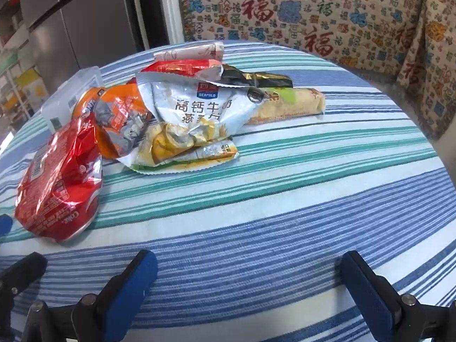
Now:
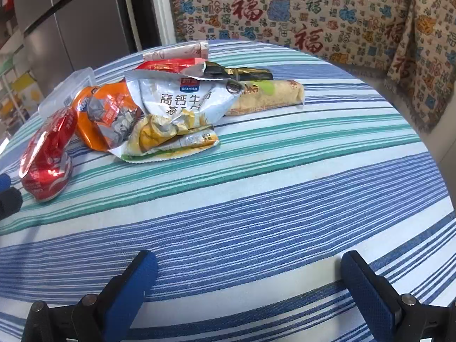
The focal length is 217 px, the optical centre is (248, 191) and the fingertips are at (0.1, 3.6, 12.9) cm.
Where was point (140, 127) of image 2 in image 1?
[153, 135]
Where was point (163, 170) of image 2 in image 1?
[178, 183]
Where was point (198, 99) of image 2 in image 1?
[217, 107]
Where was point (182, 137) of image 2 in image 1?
[199, 148]
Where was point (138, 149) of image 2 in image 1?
[150, 159]
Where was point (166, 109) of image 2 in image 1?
[182, 116]
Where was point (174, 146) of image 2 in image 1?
[190, 157]
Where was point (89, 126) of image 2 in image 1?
[96, 131]
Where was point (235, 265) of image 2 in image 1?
[259, 291]
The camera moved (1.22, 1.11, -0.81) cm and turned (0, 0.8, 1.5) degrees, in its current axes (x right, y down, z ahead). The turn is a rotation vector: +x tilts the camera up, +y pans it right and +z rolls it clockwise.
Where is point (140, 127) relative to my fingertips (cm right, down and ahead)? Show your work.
Same point in image 1: (153, 135)
Lens distortion: too large to triangulate
Depth ≈ 13.8 cm
Right of the camera ≈ -7.8 cm
Down from the camera ≈ -4.6 cm
Offset = (right, down, depth) - fingertips = (-7.8, -4.6, 13.8) - (0.1, 3.6, 12.9) = (-7.9, -8.2, 0.9) cm
Between the fingers? no
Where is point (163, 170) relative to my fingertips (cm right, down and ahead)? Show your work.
Same point in image 1: (178, 183)
Lens distortion: small
Corrected for the turn = (178, 183) rotated by (0, -0.8, -1.5) degrees = (174, 185)
Disparity in y = 185 - 170 = 15 px
Pixels from centre = 185 - 191 = -6 px
Depth = (focal length × move down - pixels from centre × move ahead) / disparity = (217 × 1.11 - (-6) × (-0.81)) / 15 = (240.87 - 4.86) / 15 = 236.01 / 15 = 15.7 cm
Right of the camera ≈ -6.5 cm
Down from the camera ≈ -1.6 cm
Offset = (right, down, depth) - fingertips = (-6.5, -1.6, 15.7) - (0.1, 3.6, 12.9) = (-6.6, -5.2, 2.8) cm
Between the fingers? no
